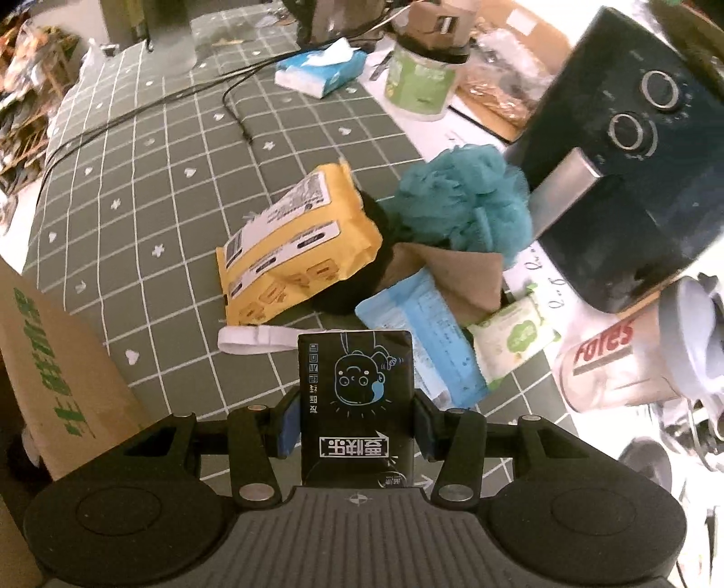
Seen from the camera, the light blue pack @ column 421, row 335 lies at a depth of 26.0 centimeters.
Between the black tissue pack @ column 358, row 398 and the teal bath pouf @ column 466, row 199, the one that lies farther from the camera is the teal bath pouf.
The yellow wipes pack @ column 290, row 253 appears at a camera distance of 21.3 centimeters.
The camera is separated from the small green-and-white pack @ column 512, row 339 by 27.2 centimeters.
The estimated distance from the teal bath pouf @ column 466, row 199 to the black tissue pack @ column 358, row 398 is 18.9 centimeters.
Of the pair point column 226, row 95 and point column 195, row 447, the one farther out is point column 226, row 95.
